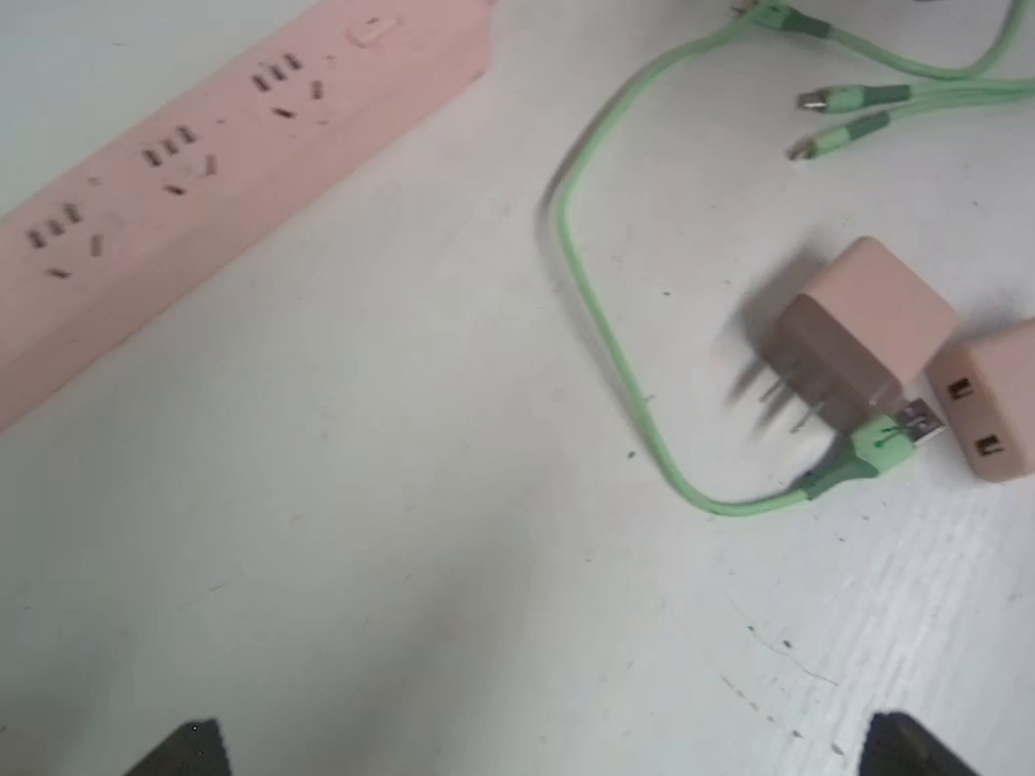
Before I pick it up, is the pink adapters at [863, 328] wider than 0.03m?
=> yep
